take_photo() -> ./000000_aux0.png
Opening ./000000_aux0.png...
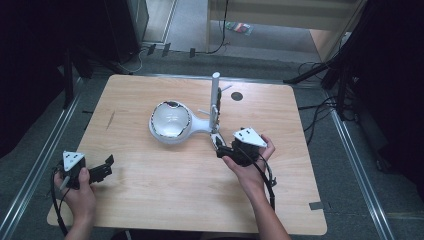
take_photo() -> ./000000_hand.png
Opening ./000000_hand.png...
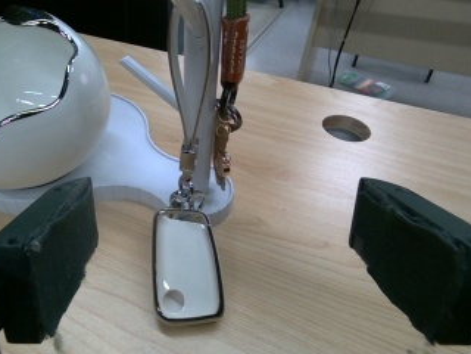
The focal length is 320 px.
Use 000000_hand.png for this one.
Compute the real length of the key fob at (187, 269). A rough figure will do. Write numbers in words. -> Six centimetres.
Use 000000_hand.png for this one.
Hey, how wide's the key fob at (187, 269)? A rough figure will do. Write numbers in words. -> Four centimetres.
